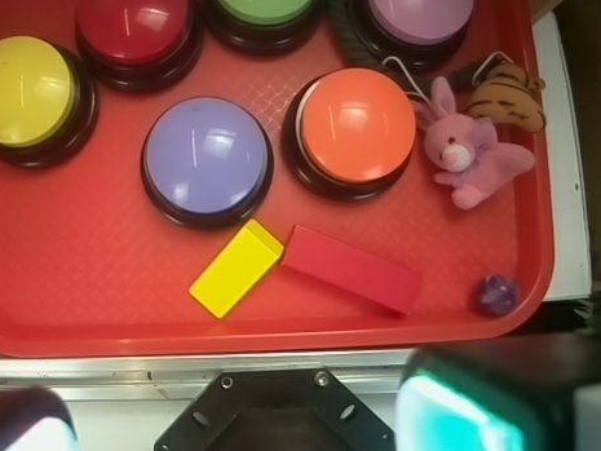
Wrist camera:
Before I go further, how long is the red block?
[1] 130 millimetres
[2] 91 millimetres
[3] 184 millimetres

[2]

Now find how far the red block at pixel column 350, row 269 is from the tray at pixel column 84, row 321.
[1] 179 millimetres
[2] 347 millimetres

[1]

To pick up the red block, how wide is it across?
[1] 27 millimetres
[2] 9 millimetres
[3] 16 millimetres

[1]

